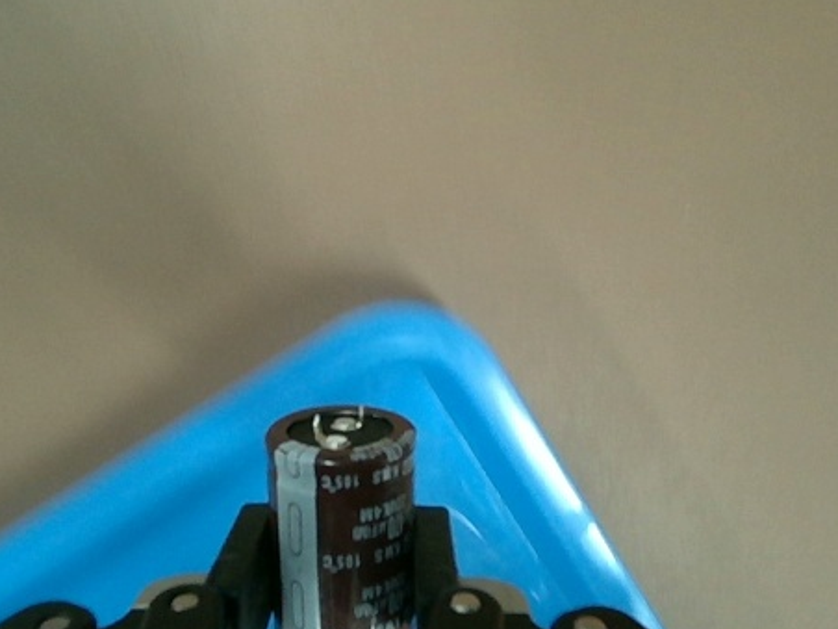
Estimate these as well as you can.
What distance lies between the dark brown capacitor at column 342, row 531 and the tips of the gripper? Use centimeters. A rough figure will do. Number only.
4
